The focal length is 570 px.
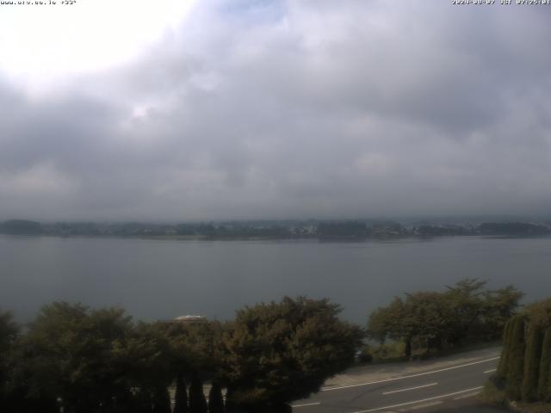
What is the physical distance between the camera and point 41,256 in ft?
184

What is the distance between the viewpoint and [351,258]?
70875 millimetres

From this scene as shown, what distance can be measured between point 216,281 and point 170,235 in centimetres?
2660

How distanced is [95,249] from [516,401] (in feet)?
215

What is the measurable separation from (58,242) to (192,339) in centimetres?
6384

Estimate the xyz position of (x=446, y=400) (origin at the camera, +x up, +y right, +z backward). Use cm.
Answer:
(-573, 505, -1681)

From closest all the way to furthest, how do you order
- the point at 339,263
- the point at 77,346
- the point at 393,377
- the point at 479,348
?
the point at 77,346 < the point at 393,377 < the point at 479,348 < the point at 339,263

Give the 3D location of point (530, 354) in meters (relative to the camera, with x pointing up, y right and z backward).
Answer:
(-3.65, 6.31, -14.09)

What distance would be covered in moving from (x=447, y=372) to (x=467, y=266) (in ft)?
147

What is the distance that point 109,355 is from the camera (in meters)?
10.4

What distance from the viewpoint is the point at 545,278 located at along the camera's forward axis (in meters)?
53.4

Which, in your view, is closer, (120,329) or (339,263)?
(120,329)

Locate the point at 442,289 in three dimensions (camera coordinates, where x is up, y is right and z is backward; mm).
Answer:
(-6925, 13886, -47469)

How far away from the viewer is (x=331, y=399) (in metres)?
18.0

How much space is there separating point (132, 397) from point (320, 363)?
4.00 meters

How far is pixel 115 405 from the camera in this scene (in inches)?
424

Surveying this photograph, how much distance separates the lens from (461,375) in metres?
20.9

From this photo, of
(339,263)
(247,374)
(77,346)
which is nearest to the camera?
(77,346)

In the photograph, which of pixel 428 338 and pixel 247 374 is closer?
pixel 247 374

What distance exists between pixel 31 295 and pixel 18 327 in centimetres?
2428

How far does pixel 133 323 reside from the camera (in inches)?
476

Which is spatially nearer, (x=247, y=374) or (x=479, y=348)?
(x=247, y=374)

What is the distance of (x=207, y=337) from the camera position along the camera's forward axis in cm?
1367
